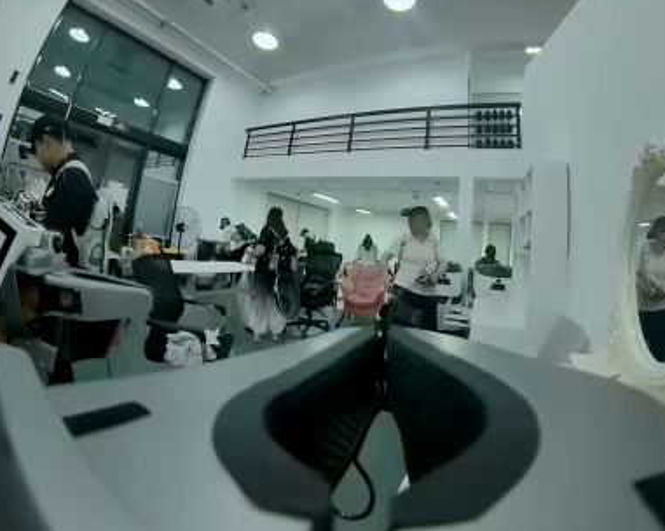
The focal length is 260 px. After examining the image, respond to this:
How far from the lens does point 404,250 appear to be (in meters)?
2.405

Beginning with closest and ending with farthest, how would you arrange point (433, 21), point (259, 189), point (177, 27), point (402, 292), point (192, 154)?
point (402, 292) → point (433, 21) → point (177, 27) → point (192, 154) → point (259, 189)

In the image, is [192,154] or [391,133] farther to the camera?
[192,154]

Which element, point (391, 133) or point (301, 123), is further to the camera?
point (301, 123)

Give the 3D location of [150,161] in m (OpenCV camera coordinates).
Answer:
(-3.876, -1.933, 4.834)

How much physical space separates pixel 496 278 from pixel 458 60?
4111 millimetres

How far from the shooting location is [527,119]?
2447 mm

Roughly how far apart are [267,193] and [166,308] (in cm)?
596.9

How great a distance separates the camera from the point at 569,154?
1.174 metres

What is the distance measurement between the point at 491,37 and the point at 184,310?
594.0cm

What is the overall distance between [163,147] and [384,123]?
4.608 metres

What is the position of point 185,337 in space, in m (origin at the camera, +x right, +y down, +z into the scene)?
(-0.929, 0.482, 1.655)

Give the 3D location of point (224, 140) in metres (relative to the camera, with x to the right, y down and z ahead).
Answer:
(-2.707, -2.853, 5.781)

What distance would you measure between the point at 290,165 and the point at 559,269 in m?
5.108

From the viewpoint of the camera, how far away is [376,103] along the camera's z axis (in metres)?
4.399

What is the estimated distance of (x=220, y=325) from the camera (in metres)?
2.089

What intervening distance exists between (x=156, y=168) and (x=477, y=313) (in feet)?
20.443

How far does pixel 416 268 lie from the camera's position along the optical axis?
2.337m

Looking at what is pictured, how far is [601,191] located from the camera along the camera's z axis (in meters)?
0.810

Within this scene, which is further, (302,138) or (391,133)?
(302,138)

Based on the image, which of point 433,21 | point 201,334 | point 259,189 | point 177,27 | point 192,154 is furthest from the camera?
point 259,189

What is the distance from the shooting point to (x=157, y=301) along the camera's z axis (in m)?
1.757

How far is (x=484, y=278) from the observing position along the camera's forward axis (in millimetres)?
2771
